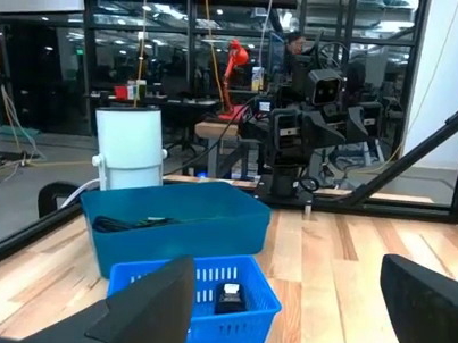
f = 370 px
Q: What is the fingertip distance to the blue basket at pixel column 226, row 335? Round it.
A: Something like 9 in.
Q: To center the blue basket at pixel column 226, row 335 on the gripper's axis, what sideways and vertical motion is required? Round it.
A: Move the gripper 2 in to the left and 6 in down.
